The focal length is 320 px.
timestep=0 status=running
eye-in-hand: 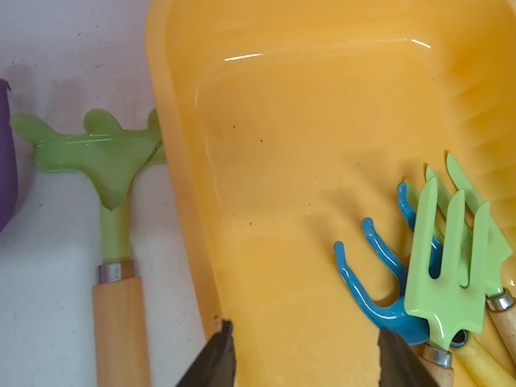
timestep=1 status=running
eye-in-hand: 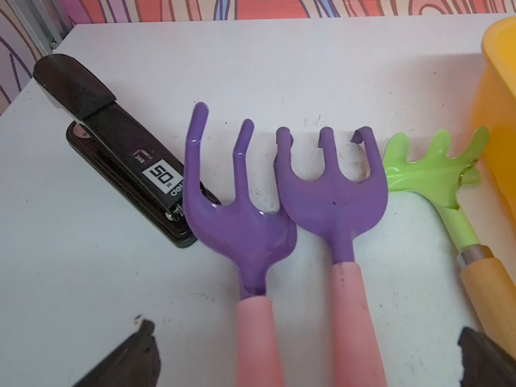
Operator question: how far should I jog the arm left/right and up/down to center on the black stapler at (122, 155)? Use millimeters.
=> Left 106 millimetres, up 11 millimetres
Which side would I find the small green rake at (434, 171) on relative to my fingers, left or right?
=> Right
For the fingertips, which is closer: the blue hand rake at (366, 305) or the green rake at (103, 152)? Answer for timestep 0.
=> The blue hand rake
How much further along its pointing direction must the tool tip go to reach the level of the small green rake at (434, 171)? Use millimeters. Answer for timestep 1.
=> About 135 millimetres
